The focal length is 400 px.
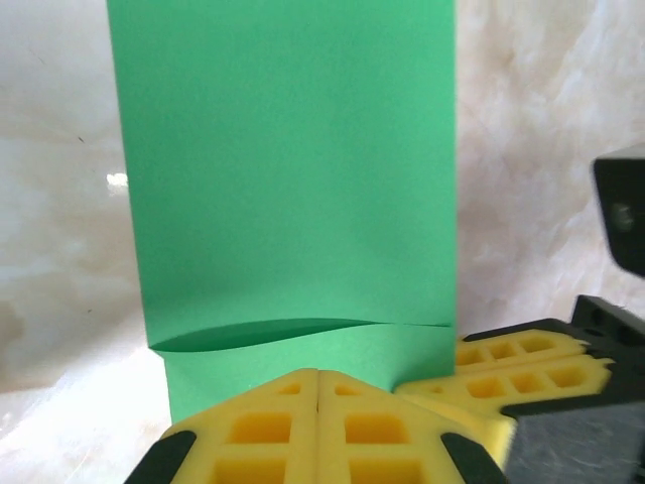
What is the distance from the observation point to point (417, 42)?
13.4 centimetres

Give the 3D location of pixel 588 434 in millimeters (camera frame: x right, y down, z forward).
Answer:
(65, 45, 94)

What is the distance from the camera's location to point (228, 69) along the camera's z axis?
0.105 m

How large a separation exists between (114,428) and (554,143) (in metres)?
0.234

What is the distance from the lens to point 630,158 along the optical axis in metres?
0.111

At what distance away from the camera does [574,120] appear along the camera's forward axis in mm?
216

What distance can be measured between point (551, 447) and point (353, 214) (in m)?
0.082

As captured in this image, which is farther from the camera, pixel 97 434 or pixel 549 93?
pixel 549 93

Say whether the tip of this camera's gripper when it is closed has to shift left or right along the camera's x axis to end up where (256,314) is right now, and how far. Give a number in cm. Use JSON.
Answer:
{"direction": "left", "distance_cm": 1.9}

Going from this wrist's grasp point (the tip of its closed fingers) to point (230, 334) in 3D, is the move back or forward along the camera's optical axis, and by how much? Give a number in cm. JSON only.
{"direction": "forward", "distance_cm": 2.6}

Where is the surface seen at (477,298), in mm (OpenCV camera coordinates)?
(80, 26, 196)

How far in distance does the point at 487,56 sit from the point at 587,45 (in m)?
0.088

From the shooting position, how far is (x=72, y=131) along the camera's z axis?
9.0 cm

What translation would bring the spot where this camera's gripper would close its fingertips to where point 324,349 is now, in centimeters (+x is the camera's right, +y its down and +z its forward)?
(0.2, -0.1, 3.5)

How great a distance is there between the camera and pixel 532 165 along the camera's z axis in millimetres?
201

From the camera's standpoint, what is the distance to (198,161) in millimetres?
106

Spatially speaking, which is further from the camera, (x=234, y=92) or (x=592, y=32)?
(x=592, y=32)

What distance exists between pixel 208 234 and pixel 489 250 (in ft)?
0.463

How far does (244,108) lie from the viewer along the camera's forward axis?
0.358 feet

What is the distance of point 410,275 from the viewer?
139 mm

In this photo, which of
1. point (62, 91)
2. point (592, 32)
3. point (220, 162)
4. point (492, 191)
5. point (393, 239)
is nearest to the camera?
point (62, 91)

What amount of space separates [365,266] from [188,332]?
59 mm

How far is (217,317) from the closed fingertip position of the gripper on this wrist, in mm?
41

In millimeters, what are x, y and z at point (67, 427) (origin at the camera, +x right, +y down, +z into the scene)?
(-64, 47, 101)

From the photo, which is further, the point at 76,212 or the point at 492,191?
the point at 492,191

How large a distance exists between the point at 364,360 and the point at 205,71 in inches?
3.83

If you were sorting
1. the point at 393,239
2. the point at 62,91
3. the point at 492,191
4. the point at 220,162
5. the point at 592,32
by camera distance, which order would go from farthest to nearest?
1. the point at 592,32
2. the point at 492,191
3. the point at 393,239
4. the point at 220,162
5. the point at 62,91
